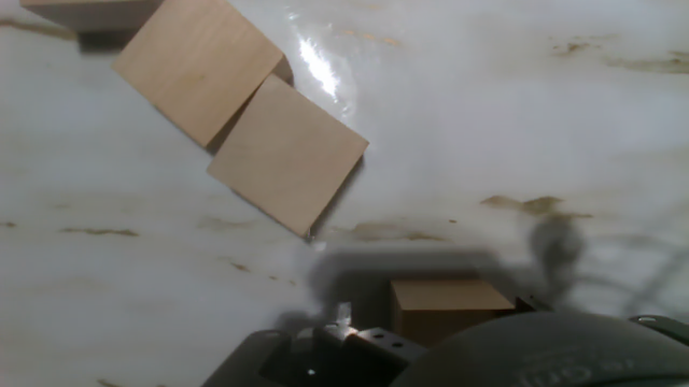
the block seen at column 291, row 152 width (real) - 5 cm
